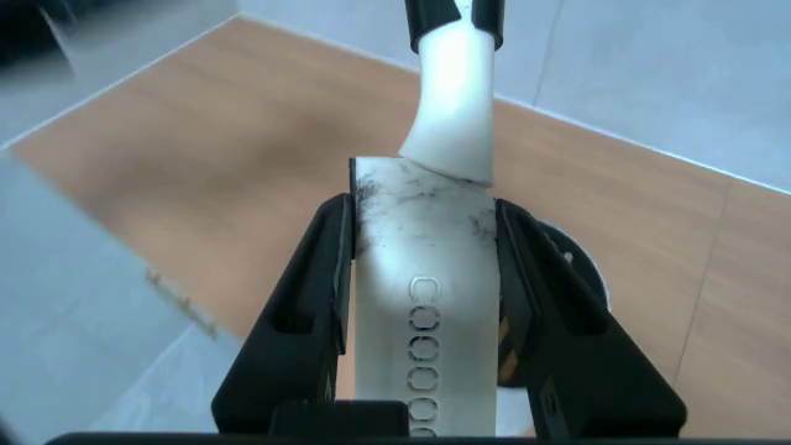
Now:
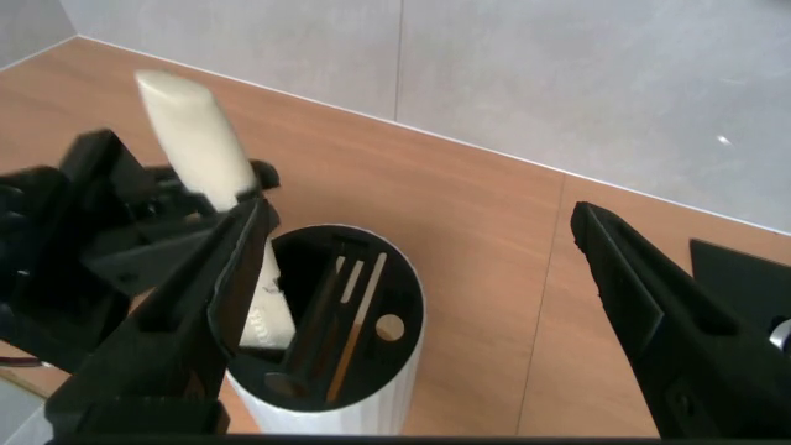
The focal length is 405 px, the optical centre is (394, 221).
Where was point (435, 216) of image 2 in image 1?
[574, 212]
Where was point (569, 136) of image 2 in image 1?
[747, 135]
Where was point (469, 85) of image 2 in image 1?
[628, 73]
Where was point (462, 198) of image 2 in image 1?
[606, 195]
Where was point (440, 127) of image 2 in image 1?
[585, 116]
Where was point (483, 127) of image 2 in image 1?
[637, 119]
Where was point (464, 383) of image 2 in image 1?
hidden
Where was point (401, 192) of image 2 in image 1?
[538, 182]
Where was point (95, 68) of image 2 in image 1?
[254, 44]
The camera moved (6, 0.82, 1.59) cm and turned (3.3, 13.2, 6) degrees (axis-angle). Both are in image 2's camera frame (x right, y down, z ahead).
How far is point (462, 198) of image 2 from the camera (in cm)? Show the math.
Match in image 1: (606, 195)
Lens distortion: small
Without the rotation = (606, 195) rotated by (-3.3, -13.2, -6) degrees = (496, 204)
Shift in x = 496 - 462 = 34 px
Pixels from centre = 496 - 394 = 102 px
Depth = (focal length · move right - pixels from centre · move ahead) / shift = (405 · 6 - 102 · 1.59) / 34 = (2430 - 162.18) / 34 = 2267.82 / 34 = 66.7 cm
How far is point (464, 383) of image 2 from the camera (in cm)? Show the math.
Match in image 1: hidden, so can't triangulate
Estimated depth ≈ 46.3 cm
